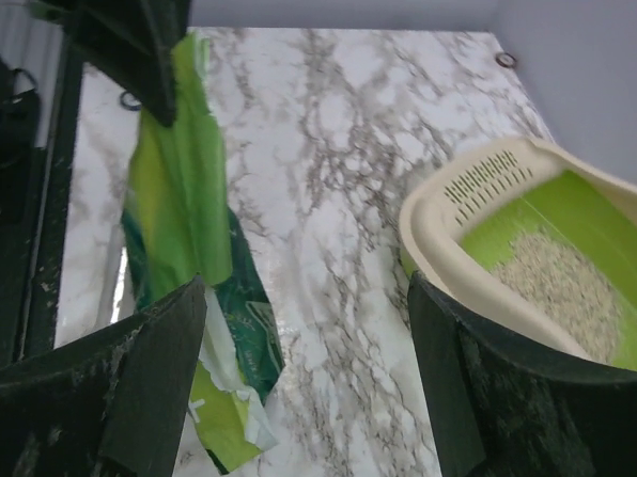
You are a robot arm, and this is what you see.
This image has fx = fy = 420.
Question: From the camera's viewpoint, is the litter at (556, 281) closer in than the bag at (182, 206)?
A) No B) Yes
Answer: A

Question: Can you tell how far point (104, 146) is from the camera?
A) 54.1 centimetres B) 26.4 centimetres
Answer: A

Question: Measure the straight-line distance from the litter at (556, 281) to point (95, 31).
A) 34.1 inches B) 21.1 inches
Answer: B

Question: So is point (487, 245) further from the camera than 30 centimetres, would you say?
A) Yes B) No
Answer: A

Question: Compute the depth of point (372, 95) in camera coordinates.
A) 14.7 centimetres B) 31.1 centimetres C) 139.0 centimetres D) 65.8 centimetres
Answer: D

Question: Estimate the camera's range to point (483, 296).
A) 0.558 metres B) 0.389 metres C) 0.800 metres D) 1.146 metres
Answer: B

